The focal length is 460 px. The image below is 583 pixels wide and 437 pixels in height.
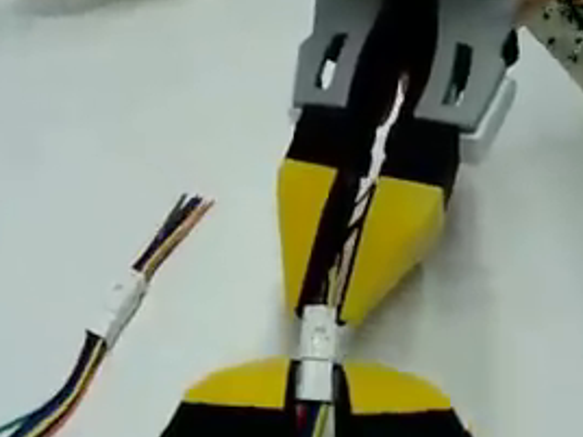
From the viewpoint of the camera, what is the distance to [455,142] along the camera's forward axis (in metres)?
0.136

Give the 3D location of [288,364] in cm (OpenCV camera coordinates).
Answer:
(-0.1, 3.9, 11.8)

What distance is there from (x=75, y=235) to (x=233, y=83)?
0.188 meters

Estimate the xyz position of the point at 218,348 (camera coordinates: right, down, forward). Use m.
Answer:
(-0.028, 0.050, 0.168)

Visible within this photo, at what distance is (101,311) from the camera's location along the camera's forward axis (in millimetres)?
168

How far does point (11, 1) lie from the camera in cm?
69.2

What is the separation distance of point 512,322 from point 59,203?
0.232m

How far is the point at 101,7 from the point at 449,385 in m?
0.646

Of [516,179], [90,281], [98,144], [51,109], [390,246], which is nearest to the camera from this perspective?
[390,246]

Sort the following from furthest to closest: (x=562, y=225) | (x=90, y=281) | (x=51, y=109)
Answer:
(x=51, y=109) > (x=562, y=225) > (x=90, y=281)

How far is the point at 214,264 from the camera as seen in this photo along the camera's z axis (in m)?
0.203

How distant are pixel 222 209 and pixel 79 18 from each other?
469mm

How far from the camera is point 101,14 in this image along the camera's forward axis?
21.43 inches

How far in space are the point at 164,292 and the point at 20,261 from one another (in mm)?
80

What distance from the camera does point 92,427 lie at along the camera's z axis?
140 millimetres

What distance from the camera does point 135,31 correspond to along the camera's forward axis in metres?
0.467

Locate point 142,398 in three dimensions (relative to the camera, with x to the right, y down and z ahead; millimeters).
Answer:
(-53, 66, 150)

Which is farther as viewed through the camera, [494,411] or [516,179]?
[516,179]

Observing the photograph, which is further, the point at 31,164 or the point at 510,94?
the point at 31,164

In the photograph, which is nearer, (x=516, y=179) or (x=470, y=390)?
(x=470, y=390)

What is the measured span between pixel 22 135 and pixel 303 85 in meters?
0.242

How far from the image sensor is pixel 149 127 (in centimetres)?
29.8

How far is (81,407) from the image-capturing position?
5.73 inches
